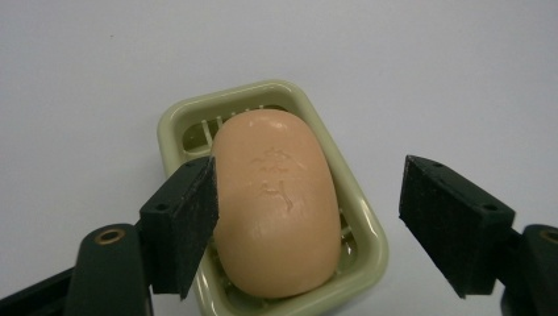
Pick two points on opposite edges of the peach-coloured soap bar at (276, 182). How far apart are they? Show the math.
Physical size ≈ 7.7 cm
Opposite edges: (275, 110), (278, 296)
Apparent size = sqrt((278 - 275)^2 + (296 - 110)^2) = 186 px
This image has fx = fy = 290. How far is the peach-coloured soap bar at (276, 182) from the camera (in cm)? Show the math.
Distance = focal length * physical size / apparent size = 290 * 7.7 / 186 = 12.0 cm
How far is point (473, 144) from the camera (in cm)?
19.5
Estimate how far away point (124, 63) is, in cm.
20.7
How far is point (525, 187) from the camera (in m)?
0.180
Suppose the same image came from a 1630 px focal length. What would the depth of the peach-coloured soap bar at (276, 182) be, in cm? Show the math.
Distance = focal length * physical size / apparent size = 1630 * 7.7 / 186 = 67.5 cm
